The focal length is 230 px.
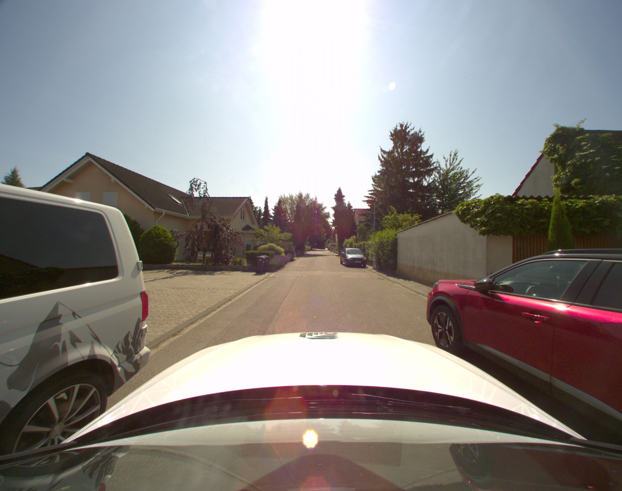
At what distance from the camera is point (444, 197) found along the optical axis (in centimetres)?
3054

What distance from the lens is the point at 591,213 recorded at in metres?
5.23

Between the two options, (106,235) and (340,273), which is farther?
(340,273)

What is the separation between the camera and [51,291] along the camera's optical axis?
148cm

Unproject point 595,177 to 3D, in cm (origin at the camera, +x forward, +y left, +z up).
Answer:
(677, -814, 191)

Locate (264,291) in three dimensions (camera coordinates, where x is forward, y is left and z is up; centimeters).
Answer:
(794, 175, -158)

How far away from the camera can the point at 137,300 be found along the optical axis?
218cm

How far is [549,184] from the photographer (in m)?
8.42

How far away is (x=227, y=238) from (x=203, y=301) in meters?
9.18

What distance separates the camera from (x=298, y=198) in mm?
41989

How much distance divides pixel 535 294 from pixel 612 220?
5.59 metres

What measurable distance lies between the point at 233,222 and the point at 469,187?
2639 centimetres

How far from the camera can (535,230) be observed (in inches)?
215

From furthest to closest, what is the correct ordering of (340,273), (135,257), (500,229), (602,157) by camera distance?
(340,273), (602,157), (500,229), (135,257)

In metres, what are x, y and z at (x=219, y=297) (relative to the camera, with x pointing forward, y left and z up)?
(6.93, 2.85, -1.58)

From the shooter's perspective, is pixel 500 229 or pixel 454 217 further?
pixel 454 217

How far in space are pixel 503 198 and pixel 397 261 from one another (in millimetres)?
7114

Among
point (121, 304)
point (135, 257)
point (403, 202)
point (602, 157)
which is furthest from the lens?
point (403, 202)

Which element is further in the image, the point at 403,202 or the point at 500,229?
the point at 403,202

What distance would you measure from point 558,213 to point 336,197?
41.3 m

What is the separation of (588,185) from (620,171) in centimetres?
72

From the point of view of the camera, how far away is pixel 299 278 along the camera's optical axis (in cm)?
1103

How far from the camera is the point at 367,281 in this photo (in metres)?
10.1
